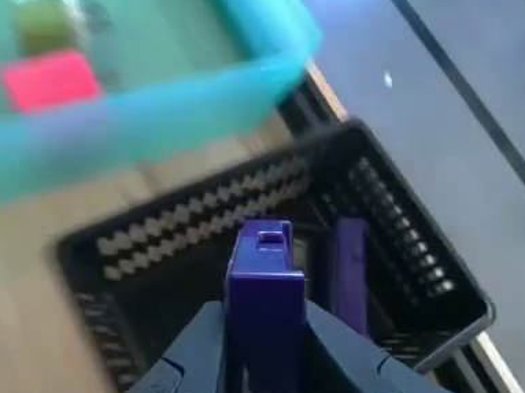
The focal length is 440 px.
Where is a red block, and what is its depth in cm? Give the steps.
Pixel: (50, 80)
Endpoints: (8, 91), (92, 71)
Apparent span = sqrt((92 - 8)^2 + (91 - 71)^2) = 86 px
Physical span ≈ 4.0 cm
Depth = focal length * physical span / apparent span = 440 * 4.0 / 86 = 20.5 cm
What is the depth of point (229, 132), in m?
0.255
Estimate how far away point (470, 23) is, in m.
1.536
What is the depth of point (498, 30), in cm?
155.8
